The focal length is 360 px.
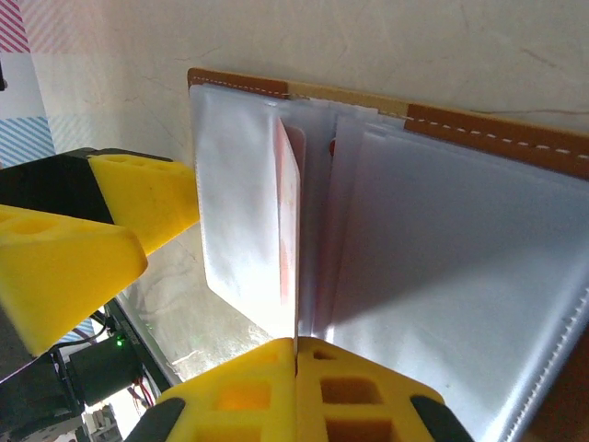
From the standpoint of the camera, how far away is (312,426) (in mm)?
55

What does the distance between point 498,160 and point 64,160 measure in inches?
7.09

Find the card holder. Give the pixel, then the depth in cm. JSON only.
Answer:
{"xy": [497, 140], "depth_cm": 7.0}

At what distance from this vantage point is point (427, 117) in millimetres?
81

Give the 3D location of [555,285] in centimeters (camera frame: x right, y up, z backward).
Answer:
(4.8, -1.1, -6.4)

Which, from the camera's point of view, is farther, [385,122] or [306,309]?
[306,309]

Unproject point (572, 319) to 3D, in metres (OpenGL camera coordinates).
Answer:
(0.050, -0.017, -0.064)

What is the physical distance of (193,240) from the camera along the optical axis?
0.209 m

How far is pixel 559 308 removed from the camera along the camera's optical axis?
0.213ft

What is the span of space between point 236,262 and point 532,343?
10.4 centimetres

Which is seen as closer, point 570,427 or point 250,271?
point 570,427

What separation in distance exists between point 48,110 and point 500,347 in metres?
0.565

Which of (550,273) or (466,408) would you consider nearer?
(550,273)

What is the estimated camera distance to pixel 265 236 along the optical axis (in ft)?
0.414

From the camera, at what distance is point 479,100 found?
0.074 m

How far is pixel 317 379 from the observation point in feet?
0.227

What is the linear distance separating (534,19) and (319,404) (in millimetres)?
77

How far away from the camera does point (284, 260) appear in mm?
121
